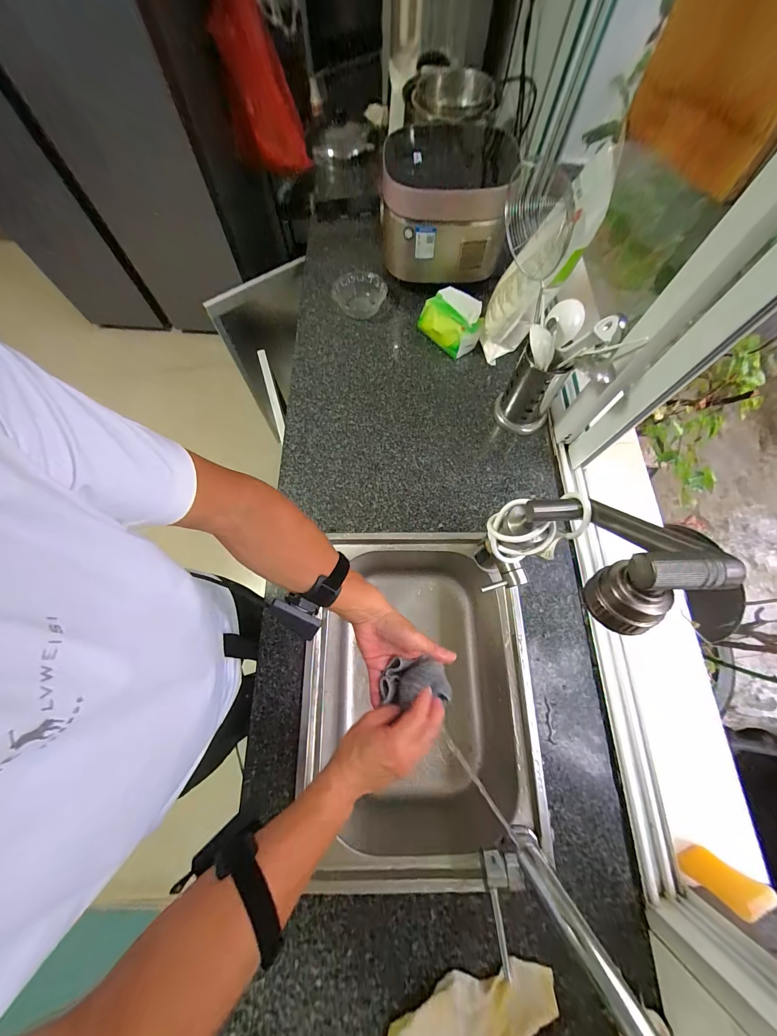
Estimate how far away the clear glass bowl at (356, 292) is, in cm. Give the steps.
Edge pixels: (331, 294), (387, 294)
Physical size ≈ 14.3 cm
Size in pixels = 387 − 331 = 56 px
Focal length ≈ 330 px
Distance from the camera = focal length × physical size / size in pixels = 330 × 14.3 / 56 = 84.3 cm
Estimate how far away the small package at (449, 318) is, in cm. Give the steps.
Edge pixels: (423, 307), (479, 338)
Physical size ≈ 15.2 cm
Size in pixels = √((479 − 423)² + (338 − 307)²) = 64 px
Distance from the camera = focal length × physical size / size in pixels = 330 × 15.2 / 64 = 78.4 cm
